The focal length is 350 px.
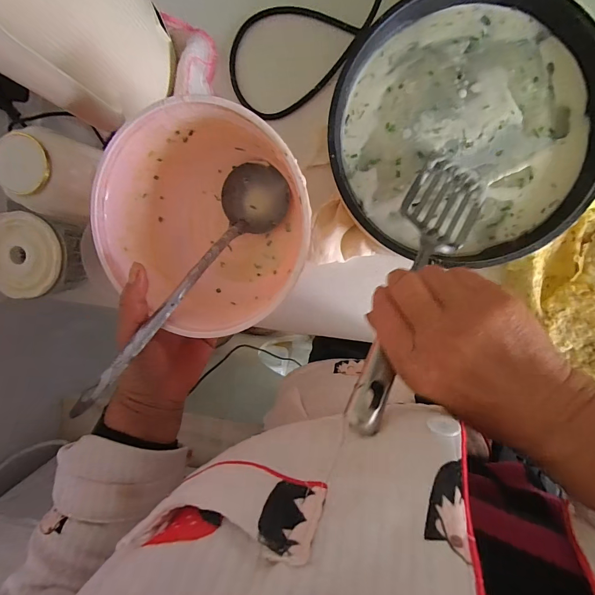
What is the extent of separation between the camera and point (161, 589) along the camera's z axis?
135mm

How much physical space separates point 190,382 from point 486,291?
0.26 m

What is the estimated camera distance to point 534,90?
35.2 cm

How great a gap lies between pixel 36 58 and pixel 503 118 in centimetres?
41.7

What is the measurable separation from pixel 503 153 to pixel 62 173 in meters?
0.46

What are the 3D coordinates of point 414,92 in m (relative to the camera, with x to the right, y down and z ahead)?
(0.123, -0.215, 0.363)

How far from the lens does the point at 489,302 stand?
19.6cm

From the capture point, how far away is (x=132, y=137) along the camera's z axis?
266 millimetres

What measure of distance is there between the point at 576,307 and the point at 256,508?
1.340 ft

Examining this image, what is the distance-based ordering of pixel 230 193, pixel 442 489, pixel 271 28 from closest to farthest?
1. pixel 442 489
2. pixel 230 193
3. pixel 271 28

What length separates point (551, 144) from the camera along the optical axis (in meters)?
0.35

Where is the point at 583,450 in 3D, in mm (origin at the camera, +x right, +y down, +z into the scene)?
(147, 78, 177)

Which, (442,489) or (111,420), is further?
(111,420)

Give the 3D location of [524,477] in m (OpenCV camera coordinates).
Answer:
(0.162, 0.128, 0.246)

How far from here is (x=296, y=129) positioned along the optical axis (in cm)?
42.5

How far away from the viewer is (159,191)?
325 mm

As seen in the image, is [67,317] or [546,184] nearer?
[546,184]

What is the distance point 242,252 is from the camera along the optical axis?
358 millimetres

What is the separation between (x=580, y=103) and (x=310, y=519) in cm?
44.8

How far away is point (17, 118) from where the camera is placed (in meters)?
0.42

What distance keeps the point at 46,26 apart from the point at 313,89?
0.26 m

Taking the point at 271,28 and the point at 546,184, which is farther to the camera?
the point at 271,28

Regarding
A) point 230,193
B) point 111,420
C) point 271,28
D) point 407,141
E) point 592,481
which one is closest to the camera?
point 592,481
